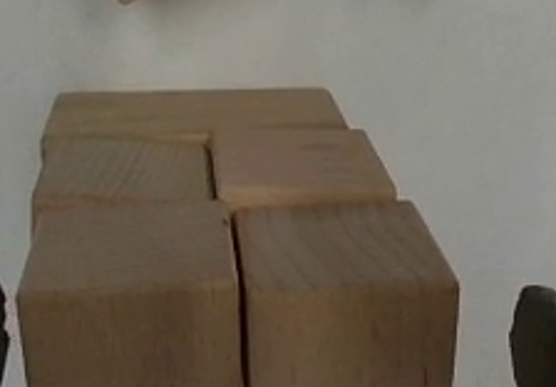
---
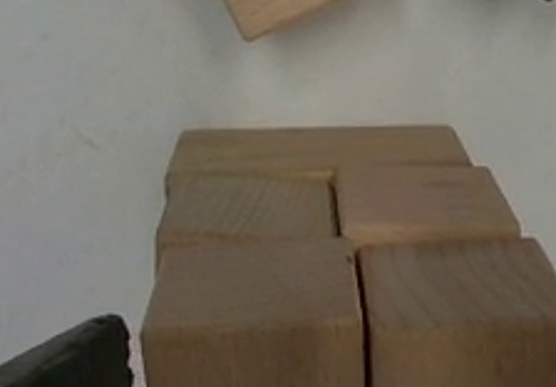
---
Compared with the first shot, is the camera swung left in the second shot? yes
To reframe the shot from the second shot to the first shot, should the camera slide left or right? right
